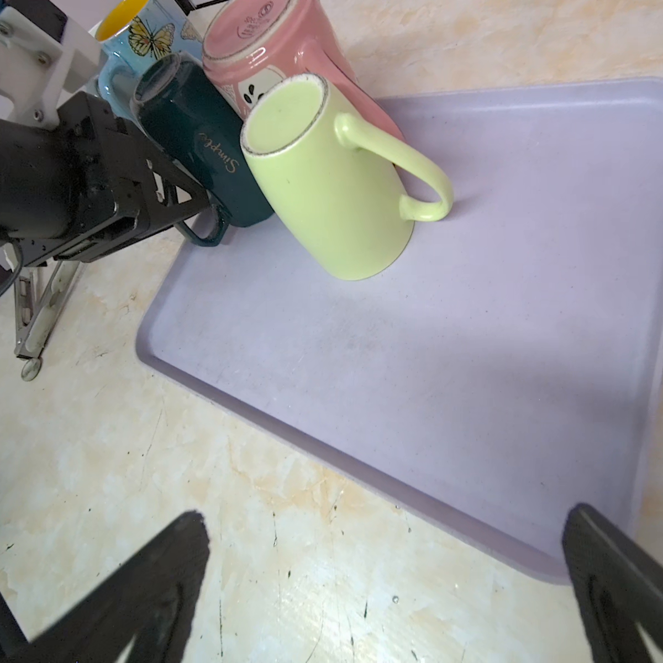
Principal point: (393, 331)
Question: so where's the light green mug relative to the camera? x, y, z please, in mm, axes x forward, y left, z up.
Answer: (201, 36, 82)

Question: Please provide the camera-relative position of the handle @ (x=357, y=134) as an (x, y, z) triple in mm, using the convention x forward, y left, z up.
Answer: (199, 15, 92)

